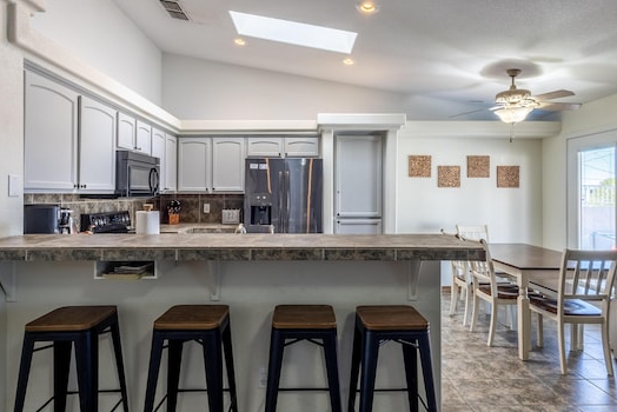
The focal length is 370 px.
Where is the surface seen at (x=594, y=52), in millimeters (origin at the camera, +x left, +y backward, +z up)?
(-2329, -3085, 1256)

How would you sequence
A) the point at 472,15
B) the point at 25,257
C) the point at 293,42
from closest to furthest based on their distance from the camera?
the point at 25,257 → the point at 472,15 → the point at 293,42

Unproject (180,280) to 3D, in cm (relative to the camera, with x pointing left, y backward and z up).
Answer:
(70, -201, -41)

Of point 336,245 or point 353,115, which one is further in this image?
point 353,115

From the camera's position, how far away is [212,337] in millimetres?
1670

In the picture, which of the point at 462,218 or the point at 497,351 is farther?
the point at 462,218

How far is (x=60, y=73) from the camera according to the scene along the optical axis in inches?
93.6

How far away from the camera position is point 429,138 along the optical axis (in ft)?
17.1

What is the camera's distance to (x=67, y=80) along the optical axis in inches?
97.9

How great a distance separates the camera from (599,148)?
14.4ft

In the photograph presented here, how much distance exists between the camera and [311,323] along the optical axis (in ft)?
5.65

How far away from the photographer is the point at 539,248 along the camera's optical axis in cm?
413

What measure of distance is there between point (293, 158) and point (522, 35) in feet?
8.33

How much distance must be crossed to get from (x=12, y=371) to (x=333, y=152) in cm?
362

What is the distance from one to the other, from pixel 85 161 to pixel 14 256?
1350 mm

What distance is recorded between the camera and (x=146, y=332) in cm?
199

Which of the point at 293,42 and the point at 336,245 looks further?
the point at 293,42

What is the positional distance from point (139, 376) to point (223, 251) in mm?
957

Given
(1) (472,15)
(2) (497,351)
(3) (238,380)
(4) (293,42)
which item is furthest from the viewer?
(4) (293,42)

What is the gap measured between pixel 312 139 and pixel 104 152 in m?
2.50

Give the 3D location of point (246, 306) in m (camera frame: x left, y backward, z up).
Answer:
(0.34, -2.03, -0.56)

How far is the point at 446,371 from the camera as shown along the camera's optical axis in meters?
2.94

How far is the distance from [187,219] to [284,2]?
316 cm
